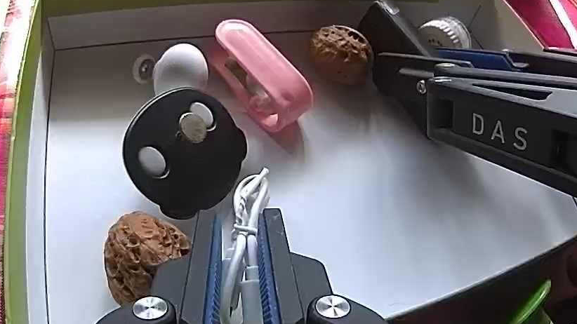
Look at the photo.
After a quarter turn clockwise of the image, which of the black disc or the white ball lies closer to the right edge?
The white ball.
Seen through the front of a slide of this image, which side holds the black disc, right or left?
Left.
